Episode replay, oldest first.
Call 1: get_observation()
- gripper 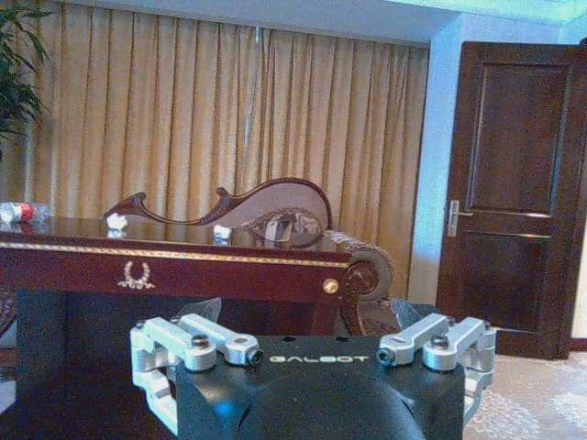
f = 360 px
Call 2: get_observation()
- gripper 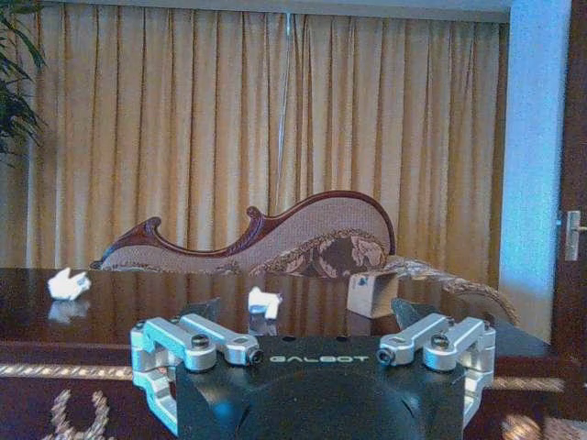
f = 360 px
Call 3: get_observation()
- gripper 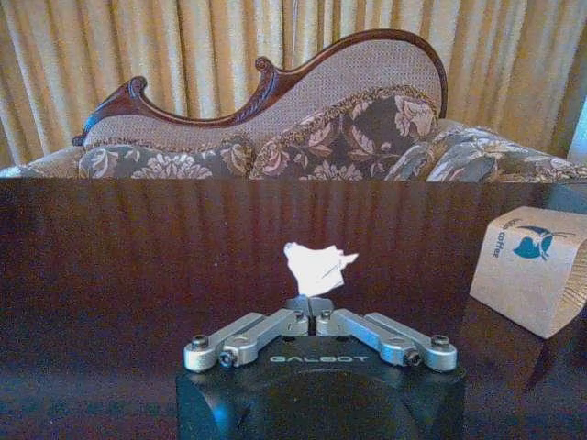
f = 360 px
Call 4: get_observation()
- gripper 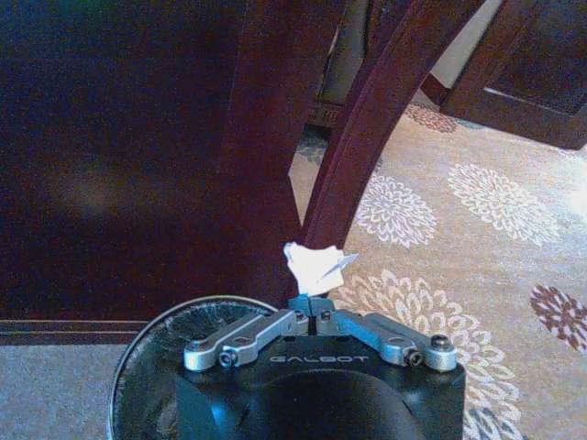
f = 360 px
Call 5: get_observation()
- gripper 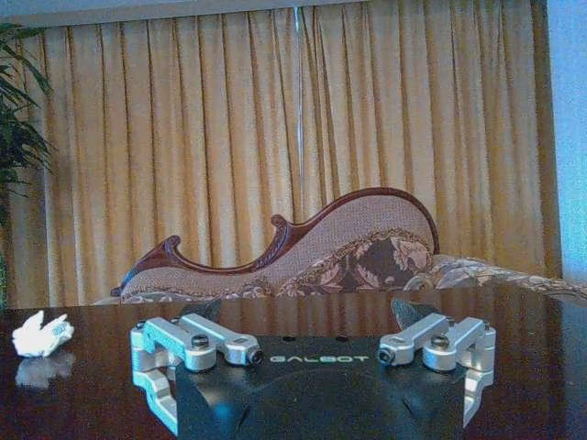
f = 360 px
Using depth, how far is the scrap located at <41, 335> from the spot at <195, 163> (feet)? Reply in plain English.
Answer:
The estimated distance from the spot at <195, 163> to the scrap located at <41, 335> is 6.7 ft.
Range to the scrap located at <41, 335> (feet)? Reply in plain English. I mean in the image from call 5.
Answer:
The scrap located at <41, 335> sits 1.4 ft from the camera.
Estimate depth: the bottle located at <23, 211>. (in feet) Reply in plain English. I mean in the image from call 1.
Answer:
From where the picture was taken, the bottle located at <23, 211> is about 3.6 ft away.
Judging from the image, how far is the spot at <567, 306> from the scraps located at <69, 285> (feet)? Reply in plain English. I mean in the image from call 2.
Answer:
Measured in 3D, the distance from the spot at <567, 306> to the scraps located at <69, 285> is 6.7 ft.
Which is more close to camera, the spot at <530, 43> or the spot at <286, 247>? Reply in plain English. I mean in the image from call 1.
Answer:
Measured from the camera, the closer of the spot at <530, 43> and the spot at <286, 247> is the spot at <286, 247>.
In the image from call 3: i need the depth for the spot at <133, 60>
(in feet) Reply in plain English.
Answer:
Looking through the camera, the spot at <133, 60> is about 6.6 ft away.
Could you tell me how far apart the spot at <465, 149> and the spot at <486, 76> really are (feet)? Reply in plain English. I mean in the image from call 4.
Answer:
Measured in 3D, the distance from the spot at <465, 149> to the spot at <486, 76> is 1.5 ft.
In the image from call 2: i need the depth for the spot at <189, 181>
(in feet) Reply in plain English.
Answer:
Looking through the camera, the spot at <189, 181> is about 8.3 ft away.
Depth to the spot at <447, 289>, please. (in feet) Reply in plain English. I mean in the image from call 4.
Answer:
The distance between the lens and the spot at <447, 289> is 3.0 ft.
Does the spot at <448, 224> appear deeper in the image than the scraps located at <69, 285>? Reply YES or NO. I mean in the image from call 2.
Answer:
YES.
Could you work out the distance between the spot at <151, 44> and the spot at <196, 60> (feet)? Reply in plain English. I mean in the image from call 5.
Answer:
Going straight from the spot at <151, 44> to the spot at <196, 60> covers 1.1 ft.
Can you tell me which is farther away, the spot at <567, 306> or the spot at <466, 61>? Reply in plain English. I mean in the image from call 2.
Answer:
Of the spot at <567, 306> and the spot at <466, 61>, the camera is farther from the spot at <466, 61>.
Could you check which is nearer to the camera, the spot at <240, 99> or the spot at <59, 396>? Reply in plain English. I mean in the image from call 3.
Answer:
Looking at the spot at <240, 99> and the spot at <59, 396>, the camera sits closer to the spot at <59, 396>.
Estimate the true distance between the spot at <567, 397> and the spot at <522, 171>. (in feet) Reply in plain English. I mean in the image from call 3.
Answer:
Measured in 3D, the distance from the spot at <567, 397> to the spot at <522, 171> is 2.8 ft.
